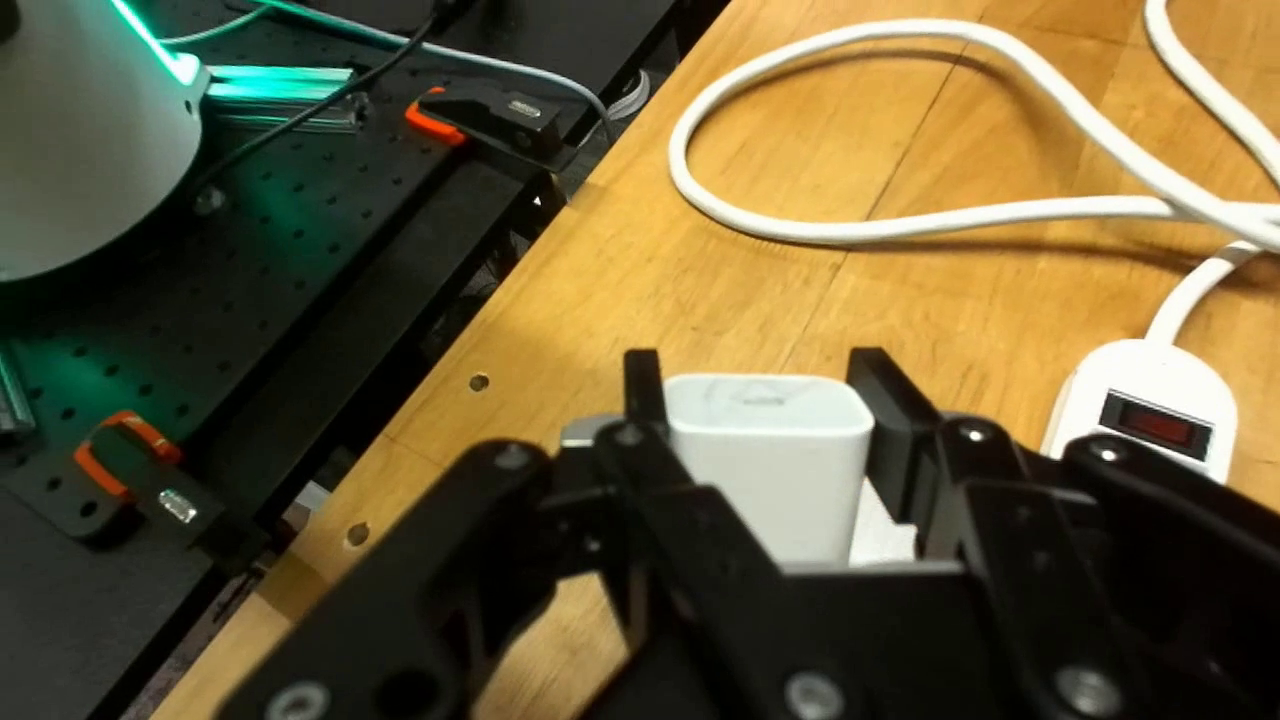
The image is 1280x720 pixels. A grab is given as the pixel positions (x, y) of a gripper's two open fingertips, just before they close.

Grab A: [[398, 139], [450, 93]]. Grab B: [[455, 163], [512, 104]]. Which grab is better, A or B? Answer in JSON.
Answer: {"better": "B", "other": "off_balance"}

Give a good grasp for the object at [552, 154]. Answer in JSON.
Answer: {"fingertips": [[514, 198], [570, 113]]}

